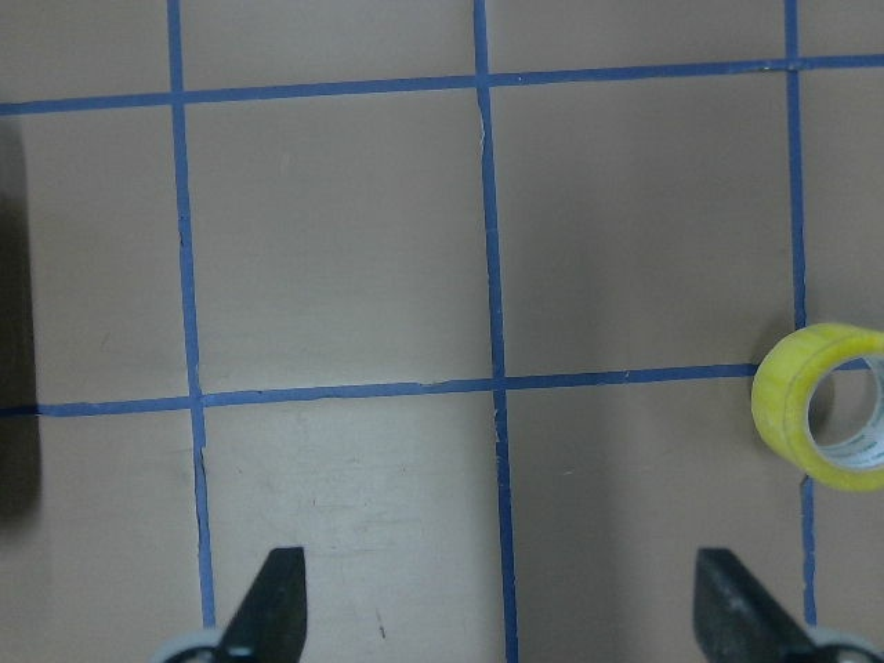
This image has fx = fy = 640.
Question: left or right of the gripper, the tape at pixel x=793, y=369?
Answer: right

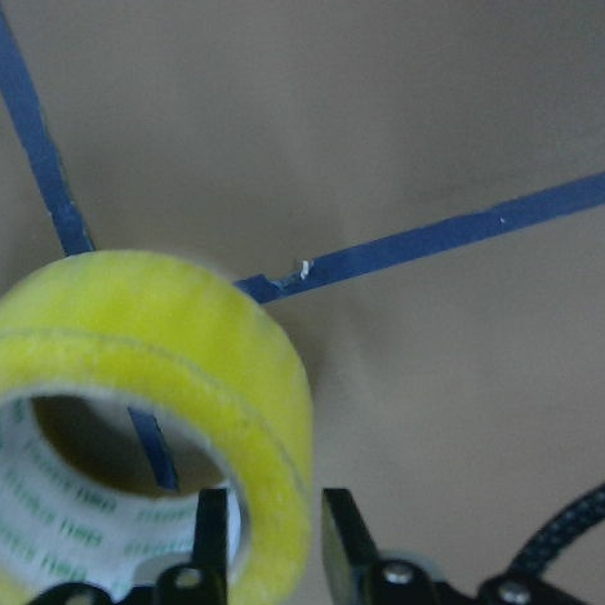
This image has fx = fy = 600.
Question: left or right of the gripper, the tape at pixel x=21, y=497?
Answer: left

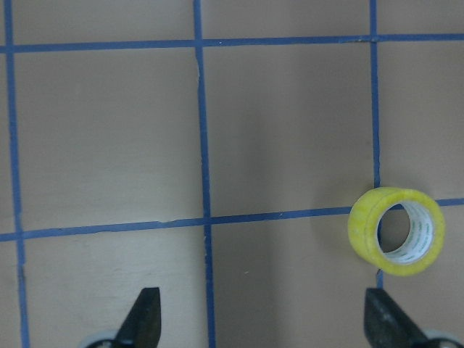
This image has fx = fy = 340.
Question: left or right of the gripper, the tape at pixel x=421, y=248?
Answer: right

